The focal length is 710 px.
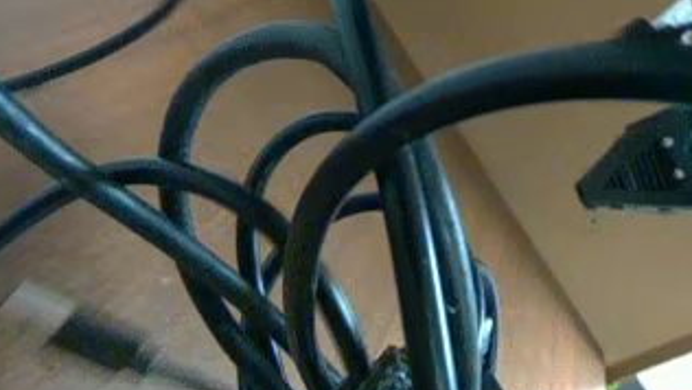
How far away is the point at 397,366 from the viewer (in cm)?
9.0

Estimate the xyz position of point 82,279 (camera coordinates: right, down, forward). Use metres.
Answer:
(-0.140, 0.045, 0.410)

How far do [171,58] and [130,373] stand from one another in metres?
0.259

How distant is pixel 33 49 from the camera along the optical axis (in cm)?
46.2

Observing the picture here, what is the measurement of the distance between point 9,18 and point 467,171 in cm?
66.1

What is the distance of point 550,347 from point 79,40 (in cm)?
68.8

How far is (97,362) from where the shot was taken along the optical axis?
39.4 centimetres

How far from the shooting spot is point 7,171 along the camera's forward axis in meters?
0.405

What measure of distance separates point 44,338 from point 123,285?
6.0 centimetres

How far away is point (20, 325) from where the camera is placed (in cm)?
37.2

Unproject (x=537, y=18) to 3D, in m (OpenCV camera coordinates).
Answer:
(0.272, -0.250, 0.971)

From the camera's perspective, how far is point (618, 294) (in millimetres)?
1070

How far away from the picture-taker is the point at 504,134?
1.046 meters

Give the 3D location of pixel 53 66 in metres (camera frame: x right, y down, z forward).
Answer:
(-0.180, -0.081, 0.468)

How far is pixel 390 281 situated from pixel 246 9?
296 millimetres

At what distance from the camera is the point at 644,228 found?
1027mm

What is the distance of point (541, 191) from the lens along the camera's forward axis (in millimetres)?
1059

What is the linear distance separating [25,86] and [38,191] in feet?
0.233
